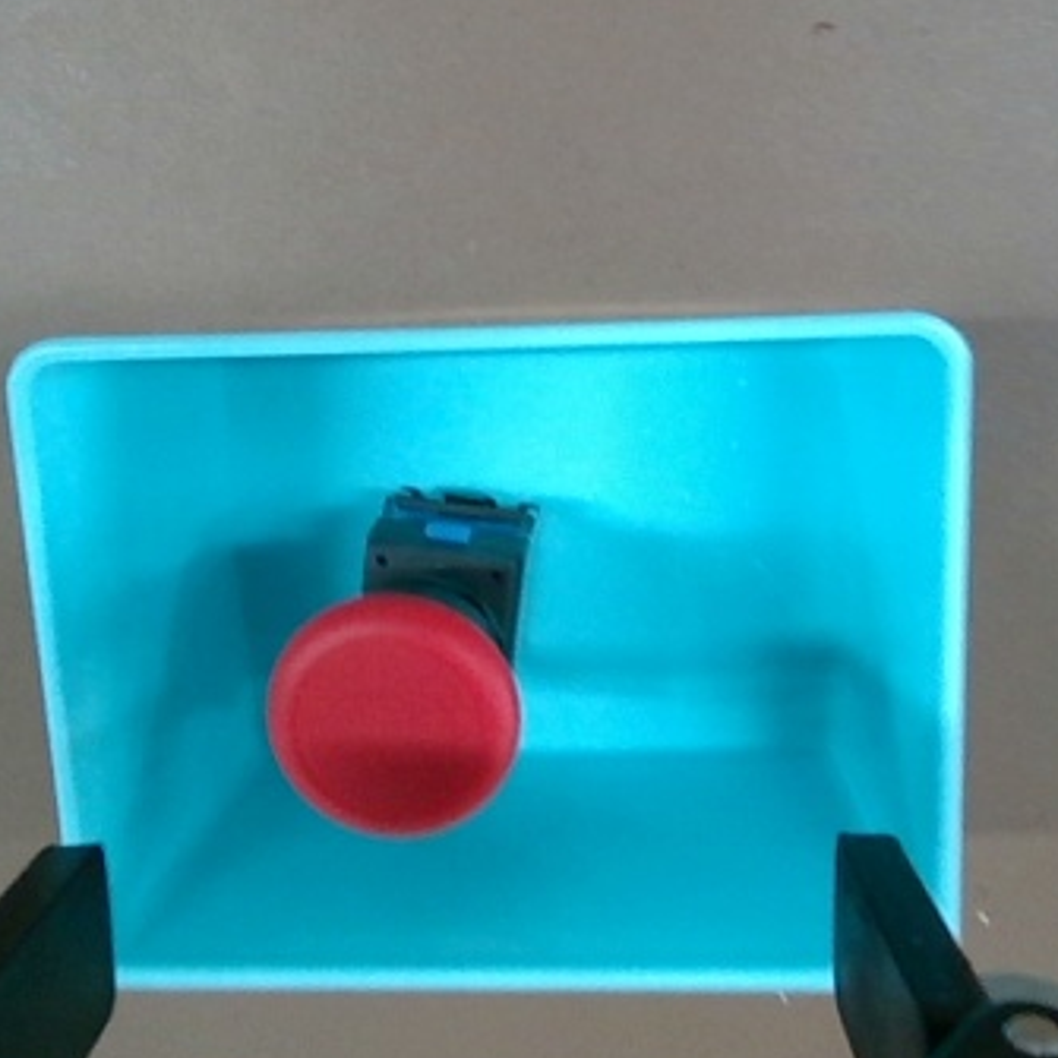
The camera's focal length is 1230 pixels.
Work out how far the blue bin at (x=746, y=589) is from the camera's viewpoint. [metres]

0.256 metres

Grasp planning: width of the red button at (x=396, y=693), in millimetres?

38 millimetres

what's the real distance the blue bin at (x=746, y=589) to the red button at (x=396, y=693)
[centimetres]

9.6 centimetres

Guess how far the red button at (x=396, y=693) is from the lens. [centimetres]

18.4 centimetres

